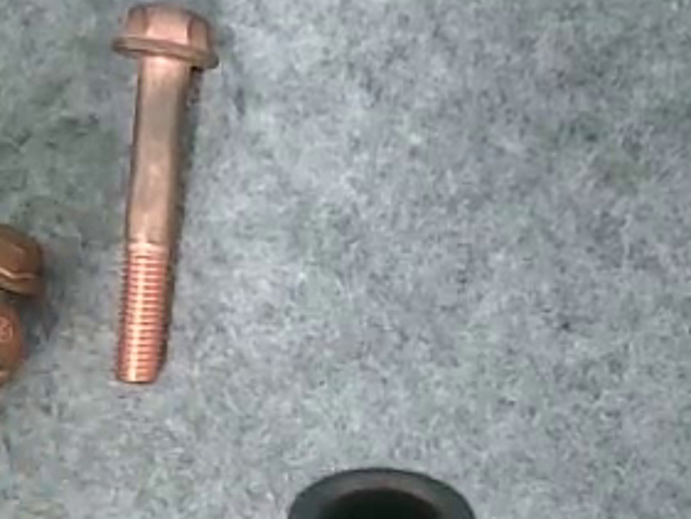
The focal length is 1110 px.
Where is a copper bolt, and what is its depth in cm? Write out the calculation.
Pixel: (163, 38)
Opposite edges: (164, 5), (166, 340)
Size in the image = sqrt((166 - 164)**2 + (340 - 5)**2) = 335 px
Real size ~ 6.6 cm
Depth = focal length * real size / size in the image = 1110 * 6.6 / 335 = 21.9 cm
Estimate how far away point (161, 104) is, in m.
0.222
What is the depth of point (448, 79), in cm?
22.6
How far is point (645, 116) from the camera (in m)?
0.223
